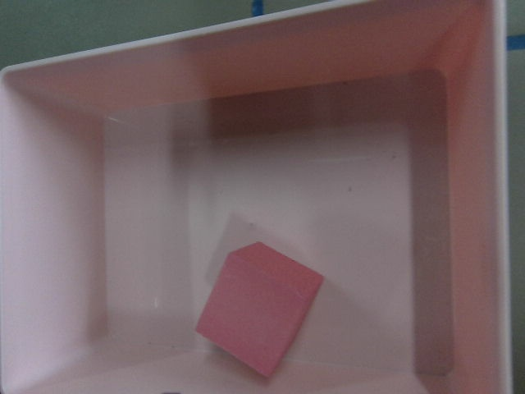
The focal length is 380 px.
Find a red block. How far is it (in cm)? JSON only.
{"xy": [263, 293], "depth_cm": 24.3}
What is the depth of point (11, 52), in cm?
38.5
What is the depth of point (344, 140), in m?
0.282
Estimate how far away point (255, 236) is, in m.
0.304
